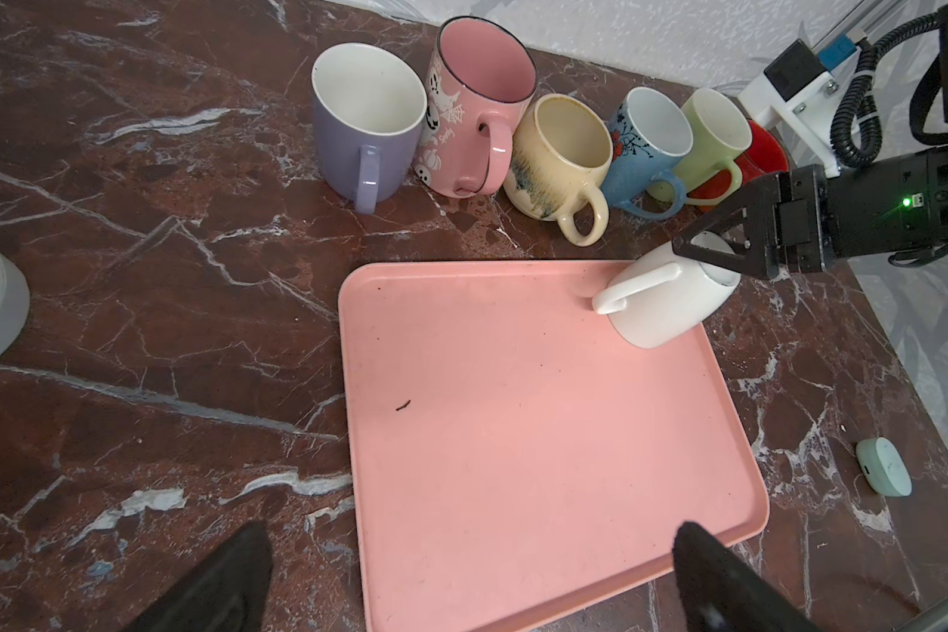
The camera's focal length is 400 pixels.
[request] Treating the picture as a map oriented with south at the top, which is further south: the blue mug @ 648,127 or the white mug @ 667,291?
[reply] The blue mug.
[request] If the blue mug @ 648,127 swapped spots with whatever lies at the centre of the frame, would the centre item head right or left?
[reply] Right.
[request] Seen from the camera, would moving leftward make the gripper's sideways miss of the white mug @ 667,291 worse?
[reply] Yes.
